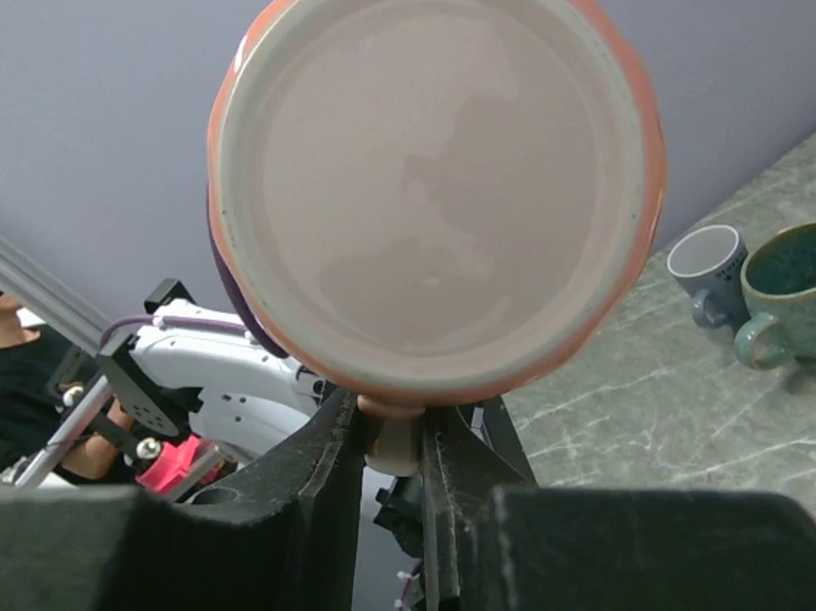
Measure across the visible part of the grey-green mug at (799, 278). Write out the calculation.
True size ≈ 11.7 cm
Edge pixels: (799, 225), (799, 359)
Size in pixels = 359 − 225 = 134 px
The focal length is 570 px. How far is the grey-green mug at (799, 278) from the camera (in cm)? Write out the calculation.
Distance from the camera = focal length × true size / size in pixels = 570 × 11.7 / 134 = 49.8 cm
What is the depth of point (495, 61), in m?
0.083
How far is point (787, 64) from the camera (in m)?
0.688
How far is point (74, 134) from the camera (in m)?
0.655
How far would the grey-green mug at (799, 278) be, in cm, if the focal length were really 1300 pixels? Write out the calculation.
Distance from the camera = focal length × true size / size in pixels = 1300 × 11.7 / 134 = 113.5 cm
